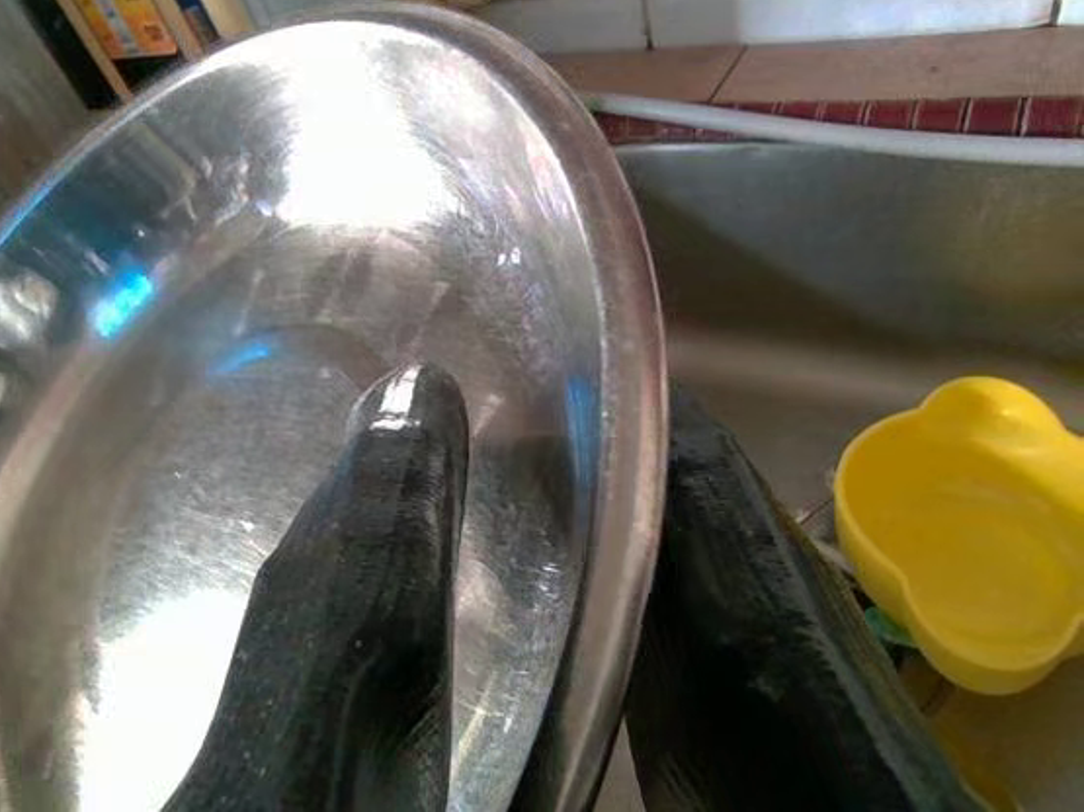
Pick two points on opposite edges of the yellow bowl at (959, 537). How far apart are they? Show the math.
True span ≈ 12.9 cm
Edges: (959, 379), (959, 684)
Span in the image = 684 − 379 = 305 px
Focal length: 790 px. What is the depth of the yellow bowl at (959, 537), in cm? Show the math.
Depth = focal length × true span / span in the image = 790 × 12.9 / 305 = 33.4 cm
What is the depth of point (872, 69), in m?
0.37
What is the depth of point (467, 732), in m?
0.10
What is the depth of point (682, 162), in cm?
39.1
